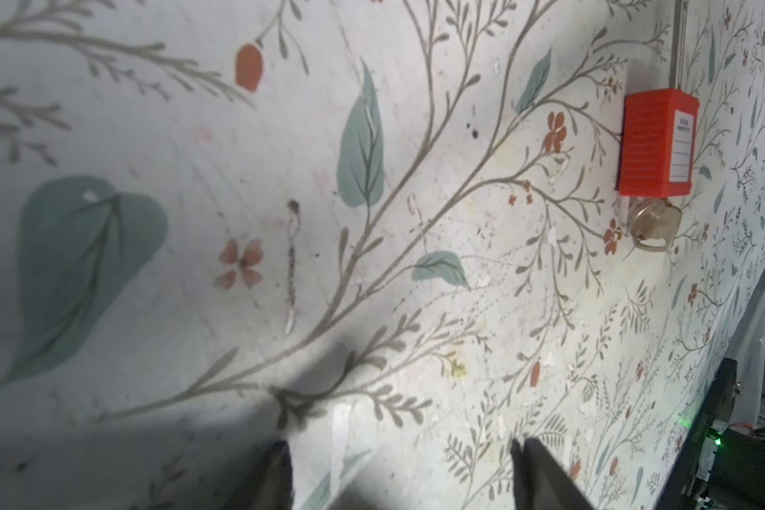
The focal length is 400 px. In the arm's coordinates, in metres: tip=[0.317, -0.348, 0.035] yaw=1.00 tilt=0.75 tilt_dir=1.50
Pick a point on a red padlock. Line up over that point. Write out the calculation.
Red padlock: pixel (660, 113)
Going straight down, the gripper lands at: (352, 425)
Offset right in the picture ≈ 0.152 m
Offset up in the picture ≈ 0.091 m
Picture right, in the arm's axes = (cos(yaw), sin(yaw)) = (cos(1.00), sin(1.00)) = (0.540, 0.841)
Picture up, in the arm's axes = (-sin(yaw), cos(yaw)) = (-0.841, 0.540)
Move = offset right · picture right + offset up · picture up = 0.152 · (0.540, 0.841) + 0.091 · (-0.841, 0.540) = (0.006, 0.177) m
Goal = tip + move = (0.317, -0.348) + (0.006, 0.177) = (0.323, -0.171) m
Distance to move = √(0.006² + 0.177²) = 0.177 m
Lined up already (within 0.02 m)? 0.177 ≥ 0.02, so no
